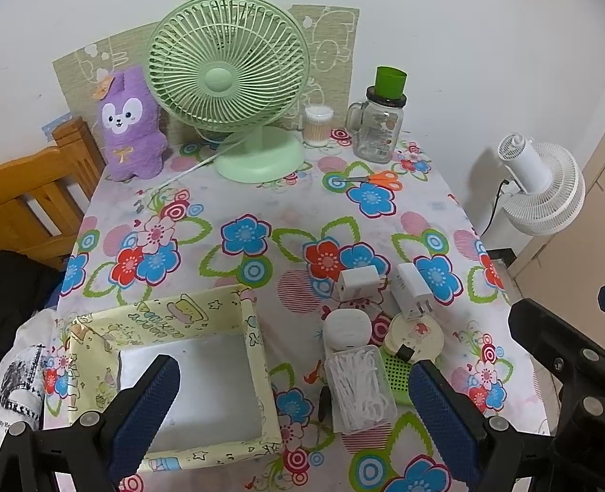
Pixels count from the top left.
the spot at x=333, y=363 distance from the flowered tablecloth seen at x=242, y=239	227 millimeters
cream disc pixel	x=416, y=337
the spot at x=90, y=358 z distance from camera	236 millimeters
range the white round case seen at x=347, y=328 to the spot at x=243, y=476	200 millimeters
can see the open yellow patterned box	yes
